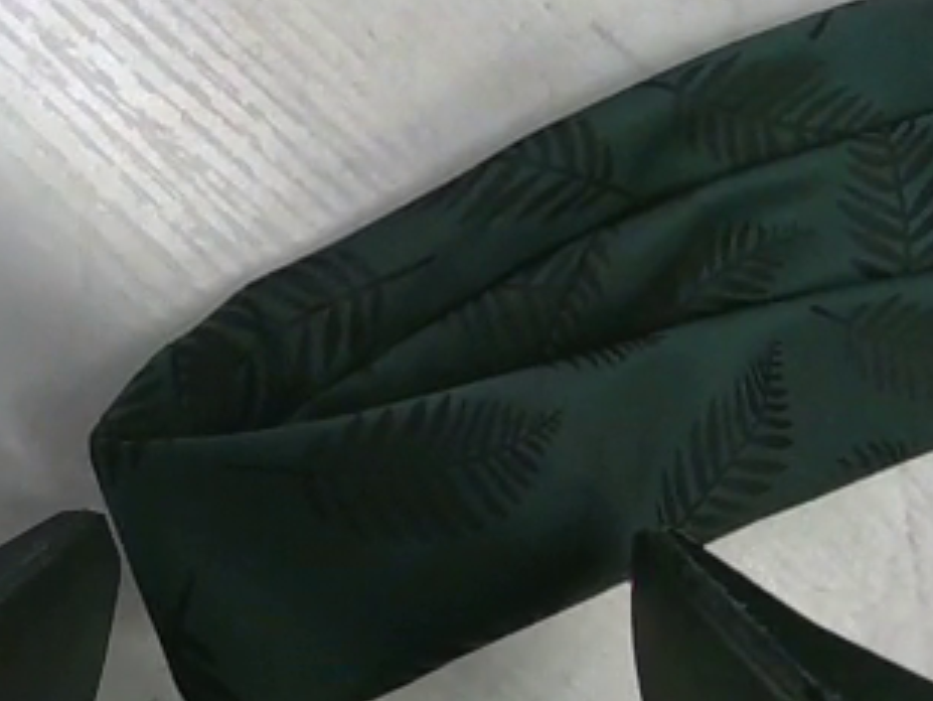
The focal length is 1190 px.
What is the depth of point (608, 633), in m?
0.19
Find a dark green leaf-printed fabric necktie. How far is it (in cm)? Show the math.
Position in the image: (919, 219)
Edges: (690, 63), (847, 482)
Apparent size = sqrt((847 - 690)^2 + (482 - 63)^2) = 447 px
Physical size ≈ 6.9 cm
Distance from the camera = focal length * physical size / apparent size = 1190 * 6.9 / 447 = 18.4 cm
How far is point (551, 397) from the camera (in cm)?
15.3
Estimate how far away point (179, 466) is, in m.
0.13
